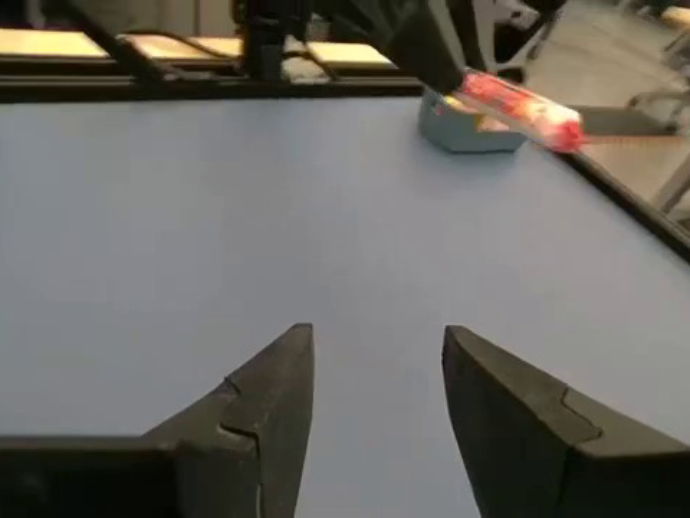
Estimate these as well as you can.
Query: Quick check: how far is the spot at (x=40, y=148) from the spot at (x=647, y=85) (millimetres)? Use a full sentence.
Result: Measured in 3D, the distance from the spot at (x=40, y=148) to the spot at (x=647, y=85) is 4650 millimeters.
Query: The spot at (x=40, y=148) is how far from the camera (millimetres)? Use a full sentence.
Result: Seen from the camera, the spot at (x=40, y=148) lies at a depth of 429 millimeters.
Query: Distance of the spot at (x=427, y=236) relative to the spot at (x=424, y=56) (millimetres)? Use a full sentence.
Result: The spot at (x=424, y=56) and the spot at (x=427, y=236) are 285 millimeters apart.
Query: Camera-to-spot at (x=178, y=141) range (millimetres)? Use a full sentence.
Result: The z-distance from the camera to the spot at (x=178, y=141) is 484 millimeters.
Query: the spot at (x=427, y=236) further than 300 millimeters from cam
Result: Yes.
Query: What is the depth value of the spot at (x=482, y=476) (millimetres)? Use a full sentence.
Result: The spot at (x=482, y=476) is at a depth of 84 millimeters.
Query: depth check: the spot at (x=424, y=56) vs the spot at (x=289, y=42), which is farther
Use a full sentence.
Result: Of the spot at (x=424, y=56) and the spot at (x=289, y=42), the one with the larger depth is the spot at (x=289, y=42).
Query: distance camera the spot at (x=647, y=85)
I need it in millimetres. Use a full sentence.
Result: The camera is separated from the spot at (x=647, y=85) by 3887 millimeters.
